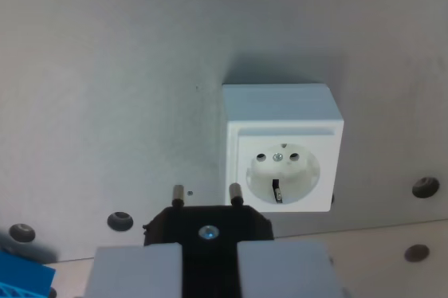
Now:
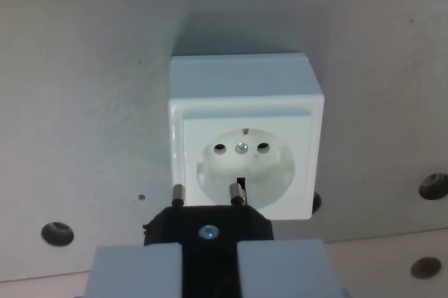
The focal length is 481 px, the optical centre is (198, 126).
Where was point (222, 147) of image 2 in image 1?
[263, 156]
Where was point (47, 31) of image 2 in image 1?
[127, 64]
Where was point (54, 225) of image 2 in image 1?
[116, 214]
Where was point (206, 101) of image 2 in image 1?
[255, 123]
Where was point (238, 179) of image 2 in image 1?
[273, 180]
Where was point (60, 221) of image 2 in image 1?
[123, 211]
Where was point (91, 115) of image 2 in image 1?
[155, 128]
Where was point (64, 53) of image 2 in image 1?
[139, 81]
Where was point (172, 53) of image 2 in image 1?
[222, 82]
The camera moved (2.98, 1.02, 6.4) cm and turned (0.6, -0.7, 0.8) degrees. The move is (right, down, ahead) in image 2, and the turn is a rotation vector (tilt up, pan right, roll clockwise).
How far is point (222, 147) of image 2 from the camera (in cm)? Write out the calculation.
Match in image 1: (263, 156)
Lens distortion: small
Corrected for the turn = (263, 156) rotated by (-0.6, 0.7, -0.8) degrees = (269, 160)
Disparity in x = 269 - 222 = 47 px
Pixels from centre = 269 - 198 = 71 px
Depth = (focal length * move right - pixels from centre * move ahead) / disparity = (481 * 2.98 - 71 * 6.4) / 47 = (1433.38 - 454.4) / 47 = 978.98 / 47 = 20.8 cm
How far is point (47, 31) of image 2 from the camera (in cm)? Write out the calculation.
Match in image 1: (127, 64)
Lens distortion: small
Corrected for the turn = (127, 64) rotated by (-0.6, 0.7, -0.8) degrees = (132, 70)
Disparity in x = 132 - 47 = 85 px
Pixels from centre = 132 - 198 = -66 px
Depth = (focal length * move right - pixels from centre * move ahead) / disparity = (481 * 2.98 - (-66) * 6.4) / 85 = (1433.38 - (-422.4)) / 85 = 1855.78 / 85 = 21.8 cm
